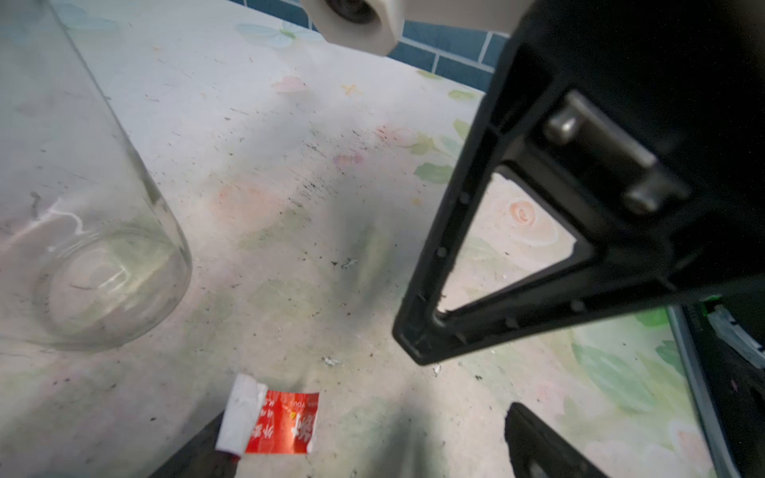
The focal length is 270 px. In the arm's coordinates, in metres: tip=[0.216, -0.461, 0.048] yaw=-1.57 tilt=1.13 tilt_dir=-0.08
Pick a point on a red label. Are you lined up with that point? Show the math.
Red label: pixel (283, 432)
Going straight down, the gripper lands at: (361, 423)
Offset right in the picture ≈ -0.032 m
Offset up in the picture ≈ -0.005 m
Picture right, in the arm's axes = (cos(yaw), sin(yaw)) = (cos(-1.57), sin(-1.57)) = (0.001, -1.000)
Picture up, in the arm's axes = (-sin(yaw), cos(yaw)) = (1.000, 0.001)
Move = offset right × picture right + offset up × picture up = -0.032 × (0.001, -1.000) + (-0.005) × (1.000, 0.001) = (-0.005, 0.032) m
New position = tip + move = (0.216, -0.461) + (-0.005, 0.032) = (0.211, -0.429) m
Length of the move = √((-0.005)² + 0.032²) = 0.032 m
Lined up (within 0.02 m)? 0.032 ≥ 0.02, so no
